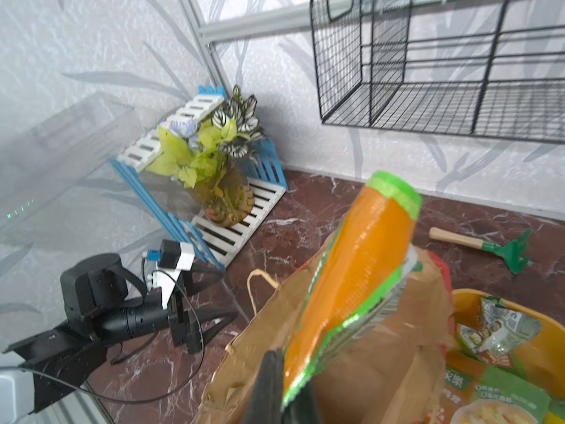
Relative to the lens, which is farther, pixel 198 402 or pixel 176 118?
pixel 176 118

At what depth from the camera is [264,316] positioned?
28.7cm

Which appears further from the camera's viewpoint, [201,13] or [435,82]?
[201,13]

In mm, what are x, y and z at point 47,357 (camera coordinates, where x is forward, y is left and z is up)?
(301, 269, -155)

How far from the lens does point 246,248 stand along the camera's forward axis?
686 millimetres

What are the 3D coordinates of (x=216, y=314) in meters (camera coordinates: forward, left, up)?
(0.405, 0.102, -0.147)

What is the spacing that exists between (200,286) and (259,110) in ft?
1.694

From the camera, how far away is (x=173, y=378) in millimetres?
522

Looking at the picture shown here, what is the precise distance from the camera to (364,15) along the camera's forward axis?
453 mm

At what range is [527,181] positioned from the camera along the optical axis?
530 mm

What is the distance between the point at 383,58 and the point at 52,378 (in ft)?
2.189

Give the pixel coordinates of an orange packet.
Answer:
(361, 267)

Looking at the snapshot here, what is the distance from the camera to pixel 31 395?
0.289 m

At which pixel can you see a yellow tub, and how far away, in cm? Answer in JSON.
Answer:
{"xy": [564, 340], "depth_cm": 35.2}

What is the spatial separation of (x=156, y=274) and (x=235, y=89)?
40.0 cm

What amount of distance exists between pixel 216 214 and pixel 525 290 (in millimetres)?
661

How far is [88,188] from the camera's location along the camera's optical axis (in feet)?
1.911

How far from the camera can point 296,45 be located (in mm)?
597

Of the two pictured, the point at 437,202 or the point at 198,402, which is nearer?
the point at 198,402
